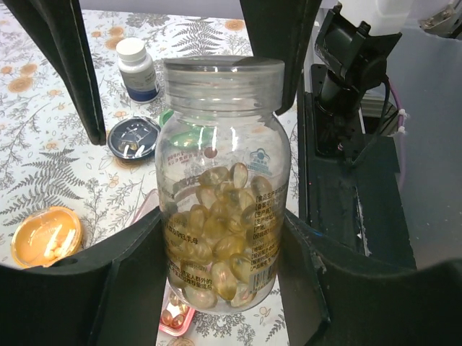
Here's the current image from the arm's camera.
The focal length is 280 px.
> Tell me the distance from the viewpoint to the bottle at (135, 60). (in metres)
Depth: 0.391 metres.
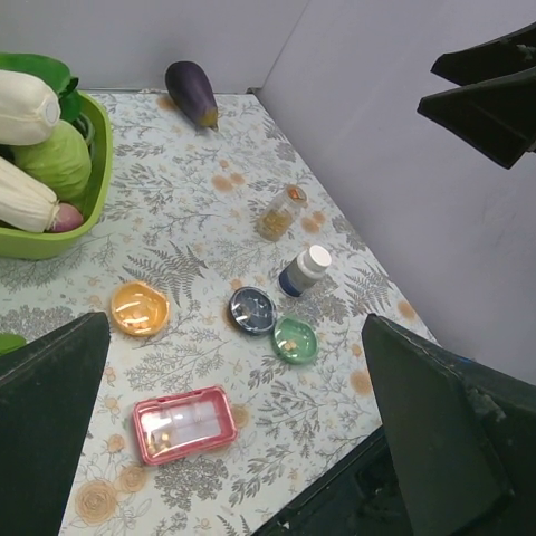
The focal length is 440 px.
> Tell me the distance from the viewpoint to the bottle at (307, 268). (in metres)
Depth: 0.644 metres.
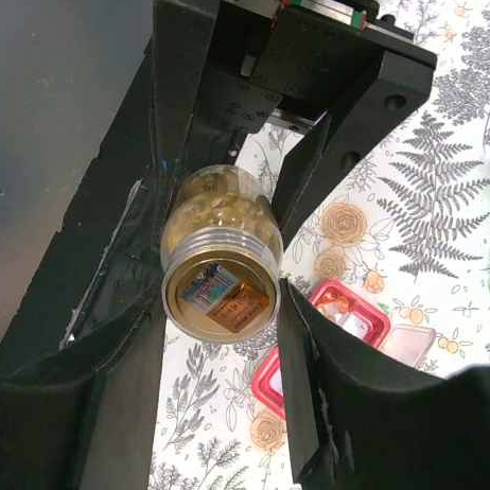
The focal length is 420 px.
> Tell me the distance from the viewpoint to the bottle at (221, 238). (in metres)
Depth: 0.137 metres.
